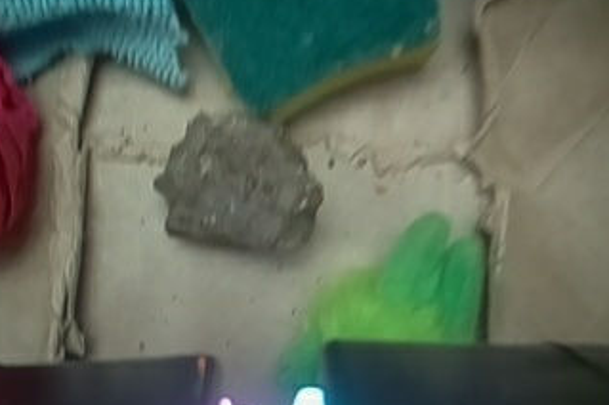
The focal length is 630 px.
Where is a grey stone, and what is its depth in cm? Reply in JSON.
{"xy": [235, 188], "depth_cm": 14.7}
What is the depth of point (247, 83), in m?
0.148
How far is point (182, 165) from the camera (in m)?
0.149
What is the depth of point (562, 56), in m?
0.169
